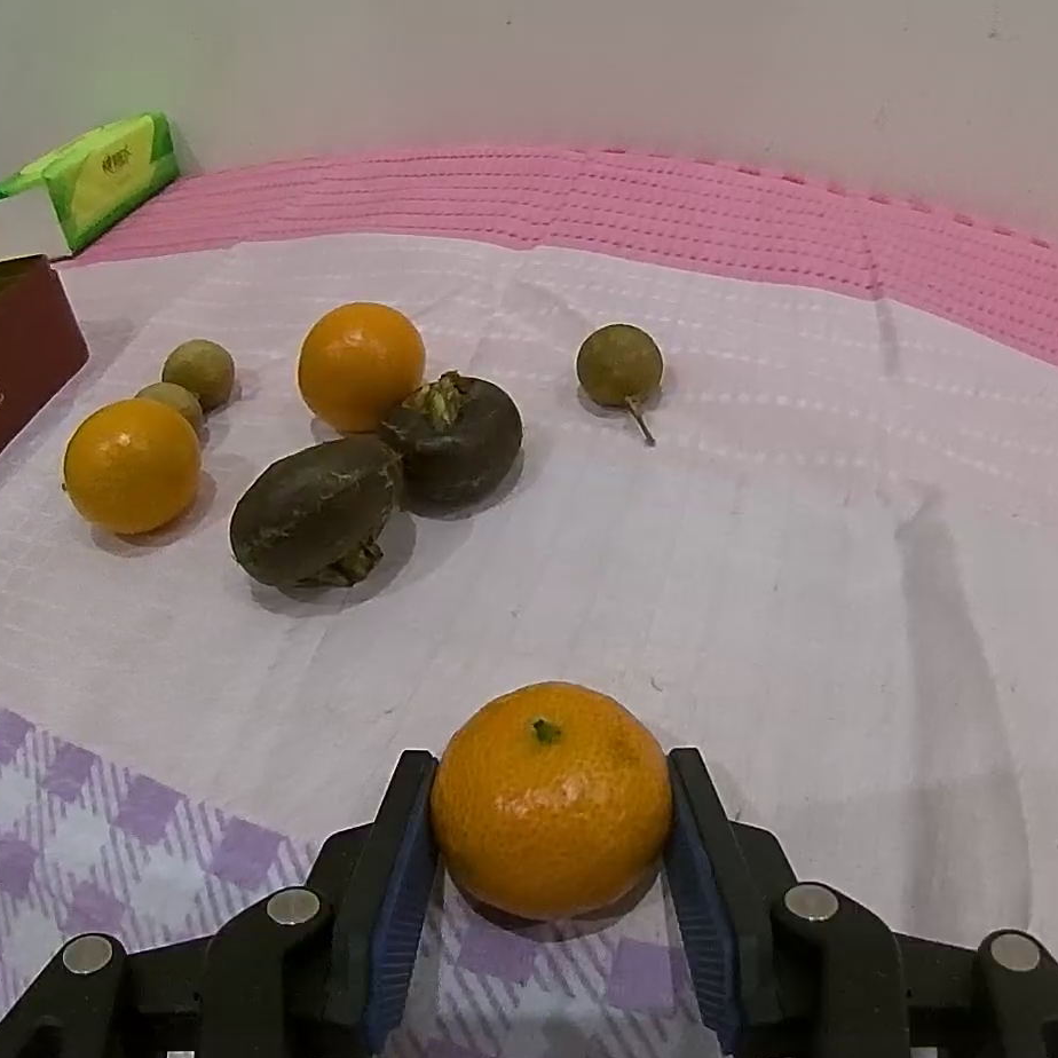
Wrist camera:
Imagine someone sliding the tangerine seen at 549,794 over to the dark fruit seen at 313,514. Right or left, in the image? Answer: Left.
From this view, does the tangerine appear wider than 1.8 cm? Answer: Yes.
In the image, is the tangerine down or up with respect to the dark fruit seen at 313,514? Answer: Down.
